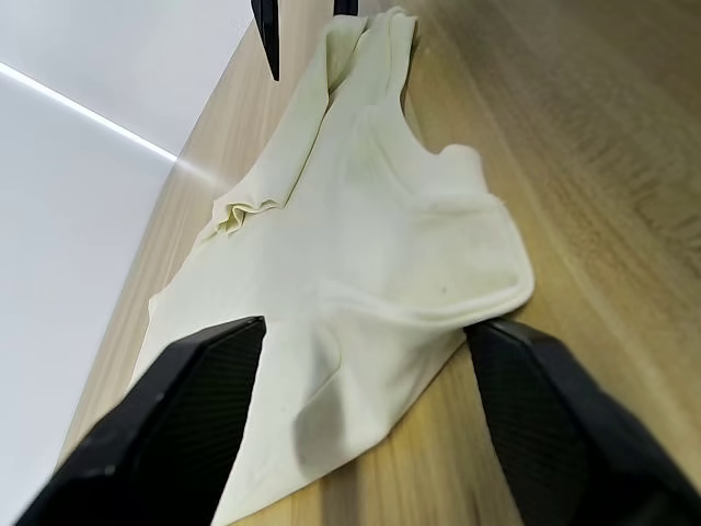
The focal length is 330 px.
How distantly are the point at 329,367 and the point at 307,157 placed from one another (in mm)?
189

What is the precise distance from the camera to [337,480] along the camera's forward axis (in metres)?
0.14

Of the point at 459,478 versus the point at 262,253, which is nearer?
the point at 459,478

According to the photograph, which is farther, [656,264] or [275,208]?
[275,208]

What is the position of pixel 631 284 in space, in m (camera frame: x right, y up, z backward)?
(0.078, 0.000, -0.094)

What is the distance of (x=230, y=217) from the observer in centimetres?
30.3

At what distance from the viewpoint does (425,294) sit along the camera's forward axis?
113 mm

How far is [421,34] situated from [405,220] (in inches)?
6.27

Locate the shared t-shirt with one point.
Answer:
(362,252)

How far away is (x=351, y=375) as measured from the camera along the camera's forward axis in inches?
4.93

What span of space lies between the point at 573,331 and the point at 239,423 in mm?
96

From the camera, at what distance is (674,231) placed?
3.59 inches

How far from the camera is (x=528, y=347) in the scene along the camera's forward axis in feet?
0.22

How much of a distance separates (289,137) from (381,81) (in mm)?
92

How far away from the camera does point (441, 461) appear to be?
10.9 centimetres

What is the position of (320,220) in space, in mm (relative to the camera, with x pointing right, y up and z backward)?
(-21, 39, -207)

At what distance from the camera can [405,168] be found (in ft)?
0.54

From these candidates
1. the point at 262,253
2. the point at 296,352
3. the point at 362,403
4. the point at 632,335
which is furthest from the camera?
the point at 262,253
